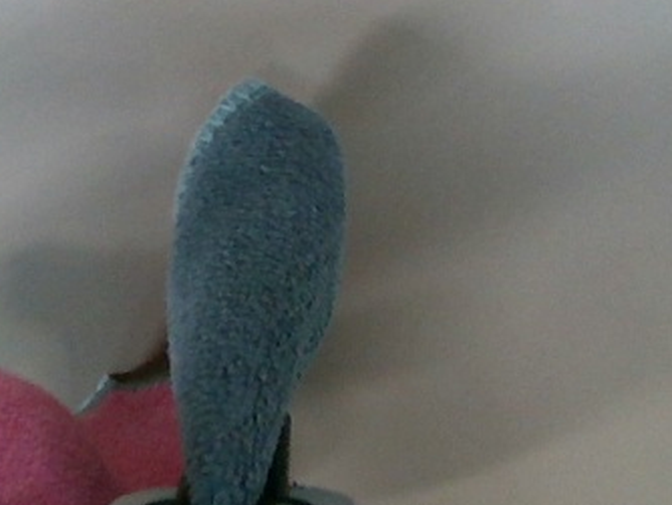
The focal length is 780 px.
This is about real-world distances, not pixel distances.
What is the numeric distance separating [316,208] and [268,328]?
0.03 meters

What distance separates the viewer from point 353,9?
198mm

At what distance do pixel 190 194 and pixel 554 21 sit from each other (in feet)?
0.36

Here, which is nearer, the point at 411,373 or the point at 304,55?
the point at 304,55

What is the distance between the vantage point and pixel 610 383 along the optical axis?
244mm

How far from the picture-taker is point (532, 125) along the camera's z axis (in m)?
0.21

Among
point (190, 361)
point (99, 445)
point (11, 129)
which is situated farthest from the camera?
point (11, 129)

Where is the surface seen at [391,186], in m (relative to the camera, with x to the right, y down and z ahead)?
(0.015, -0.019, 0.219)

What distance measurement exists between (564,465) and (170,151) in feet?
0.52

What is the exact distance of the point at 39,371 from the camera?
253mm

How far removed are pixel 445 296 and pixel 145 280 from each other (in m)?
0.09

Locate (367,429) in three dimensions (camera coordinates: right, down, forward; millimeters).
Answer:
(10, 56, 256)

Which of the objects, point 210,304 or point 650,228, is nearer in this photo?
point 210,304

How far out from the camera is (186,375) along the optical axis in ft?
0.42

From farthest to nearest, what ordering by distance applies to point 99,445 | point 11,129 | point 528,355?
point 528,355, point 11,129, point 99,445

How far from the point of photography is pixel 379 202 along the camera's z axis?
22.1cm

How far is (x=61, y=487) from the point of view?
0.15 metres

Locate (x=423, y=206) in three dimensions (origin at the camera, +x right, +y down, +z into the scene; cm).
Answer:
(2.4, -1.3, 22.1)

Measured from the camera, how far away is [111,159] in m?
0.22

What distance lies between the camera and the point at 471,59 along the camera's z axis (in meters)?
0.20

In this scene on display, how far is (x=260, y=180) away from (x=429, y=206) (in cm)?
8.9

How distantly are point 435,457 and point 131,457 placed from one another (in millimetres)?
108
